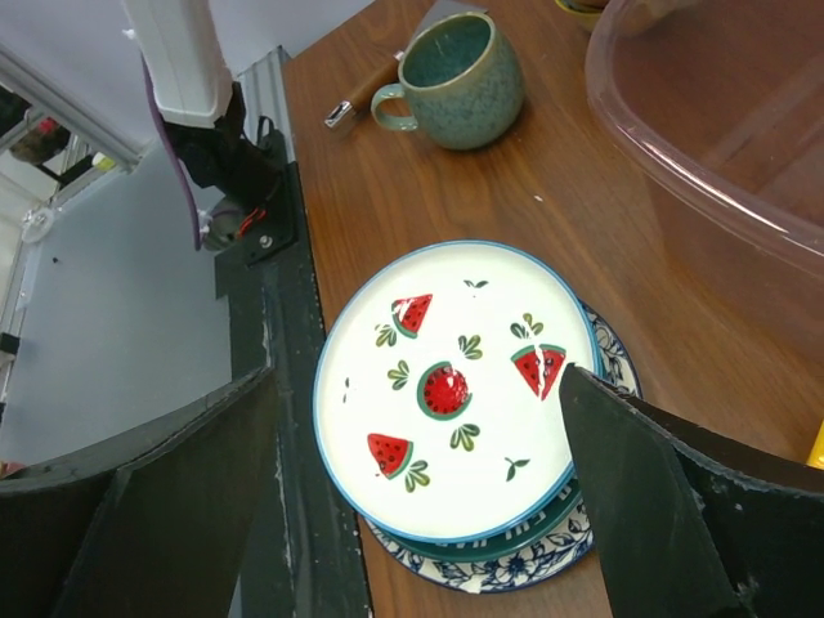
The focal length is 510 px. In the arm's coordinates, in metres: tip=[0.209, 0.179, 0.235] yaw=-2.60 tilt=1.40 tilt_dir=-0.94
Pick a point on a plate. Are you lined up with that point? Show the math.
Plate: at (439, 424)
Going straight down, the gripper lands at: (554, 480)
Error right in the picture ≈ -0.075 m
Error up in the picture ≈ 0.045 m
Picture right, in the arm's axes = (cos(yaw), sin(yaw)) = (cos(-2.60), sin(-2.60)) = (-0.857, -0.516)
Picture up, in the arm's axes = (-sin(yaw), cos(yaw)) = (0.516, -0.857)
Move = error right × picture right + error up × picture up = -0.075 × (-0.857, -0.516) + 0.045 × (0.516, -0.857) = (0.087, 0.000) m
Target = tip + move = (0.209, 0.179) + (0.087, 0.000) = (0.296, 0.179) m
Distance to move = √(0.087² + 0.000²) = 0.087 m
Lined up (within 0.02 m)? 0.087 ≥ 0.02, so no
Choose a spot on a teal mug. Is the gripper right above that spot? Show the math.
Teal mug: at (458, 57)
Going straight down, the gripper lands at: (554, 480)
Error right in the picture ≈ -0.041 m
Error up in the picture ≈ 0.392 m
Picture right, in the arm's axes = (cos(yaw), sin(yaw)) = (cos(-2.60), sin(-2.60)) = (-0.857, -0.516)
Picture up, in the arm's axes = (-sin(yaw), cos(yaw)) = (0.516, -0.857)
Move = error right × picture right + error up × picture up = -0.041 × (-0.857, -0.516) + 0.392 × (0.516, -0.857) = (0.237, -0.315) m
Target = tip + move = (0.209, 0.179) + (0.237, -0.315) = (0.446, -0.136) m
Distance to move = √(0.237² + (-0.315)²) = 0.394 m
Lined up (within 0.02 m)? 0.394 ≥ 0.02, so no
